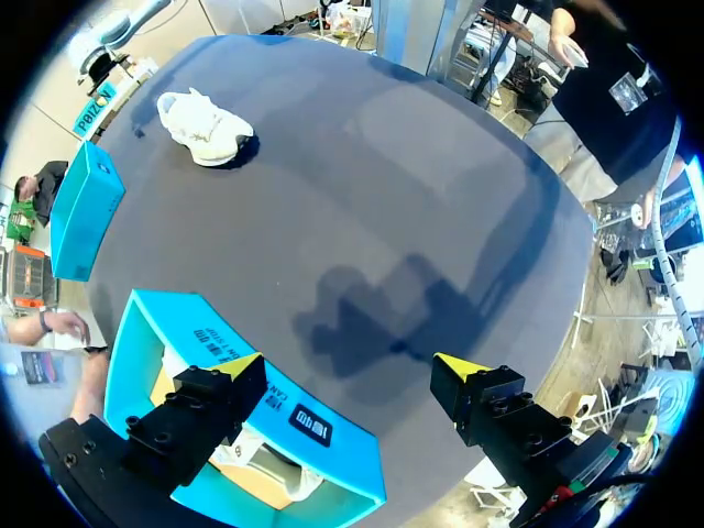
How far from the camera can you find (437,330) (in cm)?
31.0

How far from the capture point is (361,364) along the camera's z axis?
1.006 ft

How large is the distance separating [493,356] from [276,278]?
14.11 inches

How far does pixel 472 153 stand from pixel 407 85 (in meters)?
0.209

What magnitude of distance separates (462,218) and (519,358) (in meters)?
0.261

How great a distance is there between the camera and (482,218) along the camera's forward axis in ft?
1.083

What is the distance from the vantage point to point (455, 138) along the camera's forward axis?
35.0 cm

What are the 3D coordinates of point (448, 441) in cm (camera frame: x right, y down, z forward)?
(16.4, 28.8, 28.4)

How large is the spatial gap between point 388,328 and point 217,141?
0.406 metres

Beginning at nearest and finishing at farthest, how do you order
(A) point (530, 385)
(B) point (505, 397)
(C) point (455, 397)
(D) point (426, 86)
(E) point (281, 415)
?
(B) point (505, 397), (C) point (455, 397), (E) point (281, 415), (A) point (530, 385), (D) point (426, 86)

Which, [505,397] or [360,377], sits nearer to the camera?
[505,397]

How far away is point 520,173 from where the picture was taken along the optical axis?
34.1cm

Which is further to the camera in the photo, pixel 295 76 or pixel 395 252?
pixel 295 76

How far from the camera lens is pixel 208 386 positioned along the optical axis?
0.203 ft

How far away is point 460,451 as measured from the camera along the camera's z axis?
280mm

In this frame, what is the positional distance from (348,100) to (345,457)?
0.566m

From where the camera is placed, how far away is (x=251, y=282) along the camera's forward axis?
324mm

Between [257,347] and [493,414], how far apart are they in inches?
12.70

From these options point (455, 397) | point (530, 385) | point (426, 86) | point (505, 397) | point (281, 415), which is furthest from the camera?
point (426, 86)

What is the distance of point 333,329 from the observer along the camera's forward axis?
0.314 metres

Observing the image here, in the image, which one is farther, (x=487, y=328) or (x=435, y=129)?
(x=435, y=129)

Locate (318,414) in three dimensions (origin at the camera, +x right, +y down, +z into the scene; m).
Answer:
(-0.042, 0.191, 0.263)

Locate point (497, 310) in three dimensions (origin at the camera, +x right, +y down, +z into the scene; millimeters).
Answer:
(234, 65, 311)
